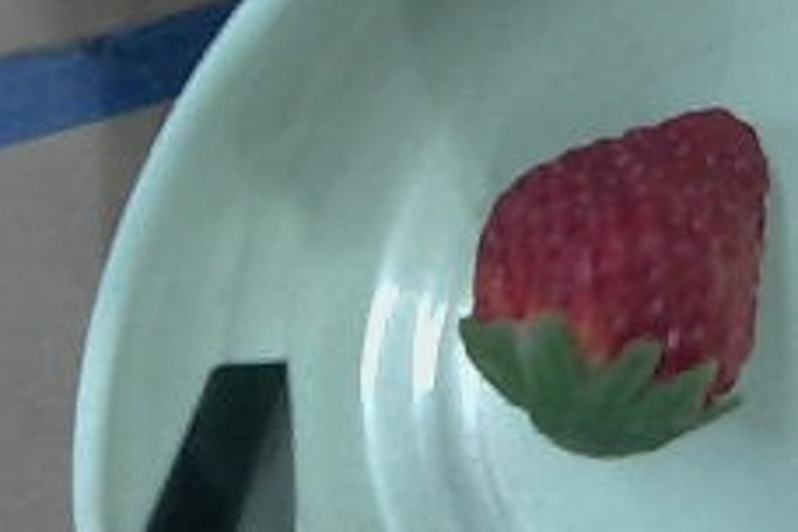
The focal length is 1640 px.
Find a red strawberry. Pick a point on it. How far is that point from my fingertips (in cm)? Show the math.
Where the fingertips would meet: pixel (628, 431), depth: about 15.9 cm
Red strawberry: pixel (617, 257), depth: about 16.8 cm
Ahead = object depth - fingertip depth = 16.8 - 15.9 = 0.9 cm
Right of the fingertips: about 0.0 cm
Down from the fingertips: about -1.6 cm
Straight-line distance = sqrt(ahead^2 + right^2 + down^2) = sqrt(0.9^2 + 0.0^2 + (-1.6)^2) = 1.8 cm
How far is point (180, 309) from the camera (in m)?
0.173
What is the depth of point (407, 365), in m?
0.192
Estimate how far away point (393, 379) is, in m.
0.192
